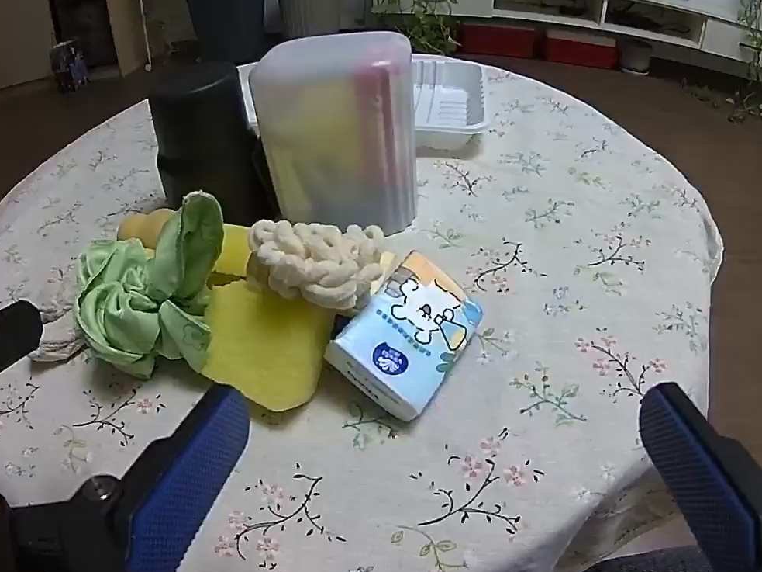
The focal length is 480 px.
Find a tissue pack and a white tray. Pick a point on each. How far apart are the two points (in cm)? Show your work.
Tissue pack: pixel (407, 334), depth ≈ 22.4 cm
White tray: pixel (449, 105), depth ≈ 50.5 cm
Offset in the image plane ≈ 20.1 cm
Depth offset = 50.5 - 22.4 = 28.1 cm
Straight-line distance = √(offset in the image plane² + depth offset²) = √(20.1² + 28.1²) = 34.5 cm
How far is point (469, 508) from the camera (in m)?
0.190
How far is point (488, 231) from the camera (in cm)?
34.2
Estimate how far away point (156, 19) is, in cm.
198.9
